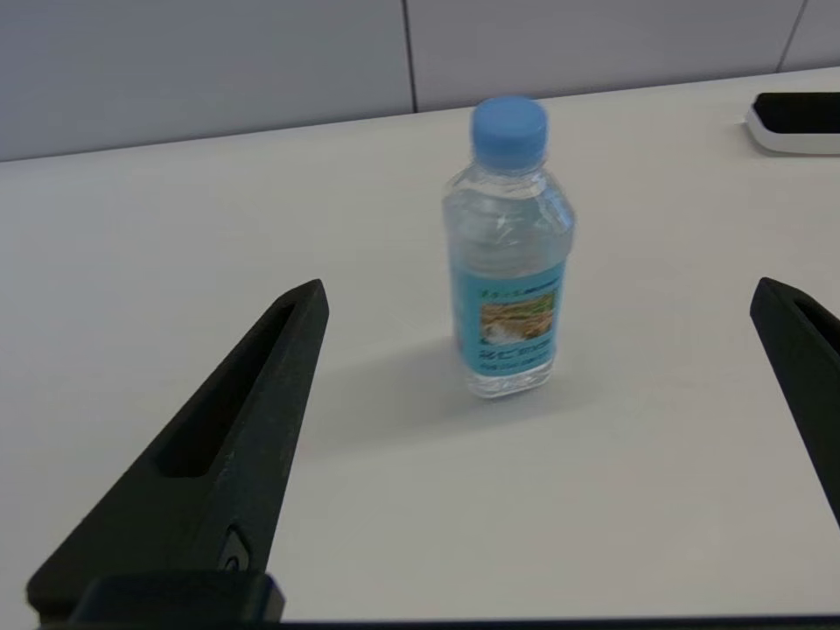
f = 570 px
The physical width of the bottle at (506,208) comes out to 5.8 cm.
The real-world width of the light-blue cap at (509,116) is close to 3.1 cm.
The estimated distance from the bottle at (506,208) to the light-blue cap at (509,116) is 3.8 cm.
